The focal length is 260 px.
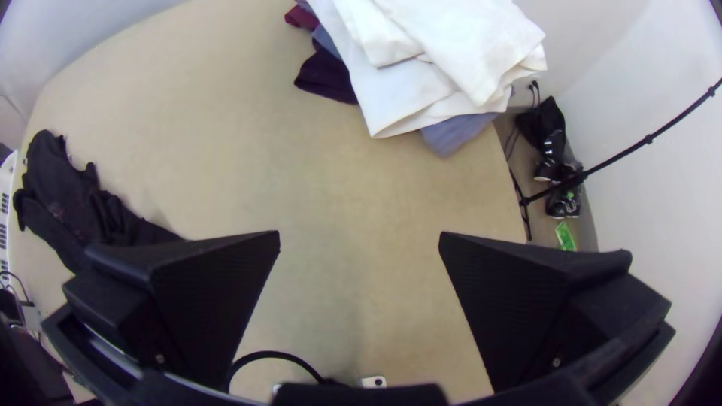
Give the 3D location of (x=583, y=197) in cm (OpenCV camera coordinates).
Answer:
(147.9, 16.8, 124.7)

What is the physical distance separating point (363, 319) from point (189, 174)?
25.1 centimetres

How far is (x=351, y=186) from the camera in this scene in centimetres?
27.0

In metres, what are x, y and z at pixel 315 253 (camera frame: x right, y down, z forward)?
(-0.046, 0.080, 0.243)

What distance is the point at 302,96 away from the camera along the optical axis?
0.303 m

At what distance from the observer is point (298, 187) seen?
0.264 metres

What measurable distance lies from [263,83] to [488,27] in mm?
271

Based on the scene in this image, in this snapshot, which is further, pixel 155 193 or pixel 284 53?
pixel 284 53

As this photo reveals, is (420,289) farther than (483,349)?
Yes

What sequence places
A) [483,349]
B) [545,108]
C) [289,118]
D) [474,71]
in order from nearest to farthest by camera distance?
[483,349], [474,71], [289,118], [545,108]

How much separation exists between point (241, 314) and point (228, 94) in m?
0.302

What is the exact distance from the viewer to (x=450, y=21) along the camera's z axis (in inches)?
7.71

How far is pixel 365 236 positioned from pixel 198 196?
19.1 centimetres

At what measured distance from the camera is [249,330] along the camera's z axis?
207 millimetres

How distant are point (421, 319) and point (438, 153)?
0.180 metres

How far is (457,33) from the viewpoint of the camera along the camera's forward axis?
0.631 feet

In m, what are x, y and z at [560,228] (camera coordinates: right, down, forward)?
(1.256, 0.359, 1.248)

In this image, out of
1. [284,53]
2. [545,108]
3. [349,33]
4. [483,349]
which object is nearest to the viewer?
[483,349]

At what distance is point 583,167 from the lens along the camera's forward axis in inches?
48.37

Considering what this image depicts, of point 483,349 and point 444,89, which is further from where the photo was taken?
point 444,89

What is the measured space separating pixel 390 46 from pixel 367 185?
0.466 feet

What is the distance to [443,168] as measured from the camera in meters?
0.287

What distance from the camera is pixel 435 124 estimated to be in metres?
0.263
